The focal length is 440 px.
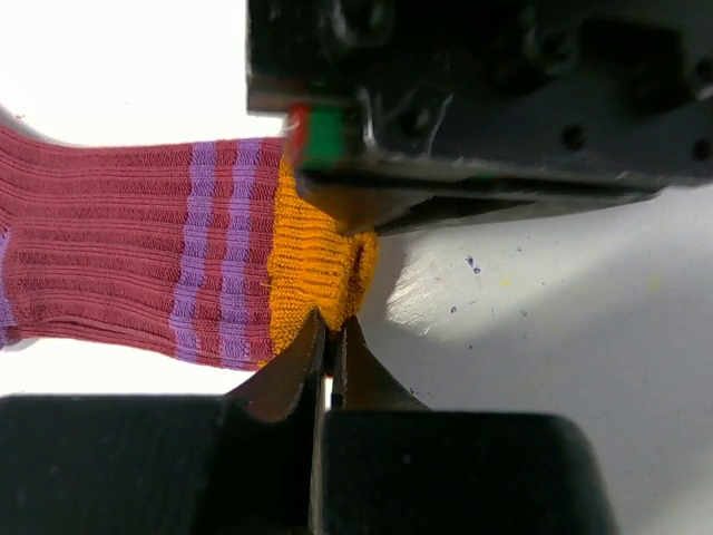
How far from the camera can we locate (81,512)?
0.029m

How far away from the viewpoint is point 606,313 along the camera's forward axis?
13.1cm

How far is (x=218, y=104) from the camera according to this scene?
0.176 metres

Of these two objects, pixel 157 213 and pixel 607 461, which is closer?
pixel 607 461

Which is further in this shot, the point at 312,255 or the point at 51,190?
the point at 51,190

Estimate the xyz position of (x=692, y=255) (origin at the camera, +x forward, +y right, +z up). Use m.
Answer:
(0.125, 0.098, 0.004)

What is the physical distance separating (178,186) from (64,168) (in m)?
0.064

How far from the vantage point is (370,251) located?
0.146m

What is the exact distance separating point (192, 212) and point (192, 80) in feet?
0.192

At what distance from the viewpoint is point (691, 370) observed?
0.406 feet

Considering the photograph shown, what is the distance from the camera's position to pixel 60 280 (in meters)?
0.183

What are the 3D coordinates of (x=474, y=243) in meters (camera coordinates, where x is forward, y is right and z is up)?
(0.144, 0.039, 0.009)

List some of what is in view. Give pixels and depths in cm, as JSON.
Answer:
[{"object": "orange cuff", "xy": [323, 263], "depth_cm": 14.4}]

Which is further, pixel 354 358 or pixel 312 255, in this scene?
pixel 312 255

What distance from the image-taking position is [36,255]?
18.7 cm

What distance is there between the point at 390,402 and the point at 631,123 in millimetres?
55

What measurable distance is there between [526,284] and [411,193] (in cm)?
8.8

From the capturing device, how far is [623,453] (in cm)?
12.8
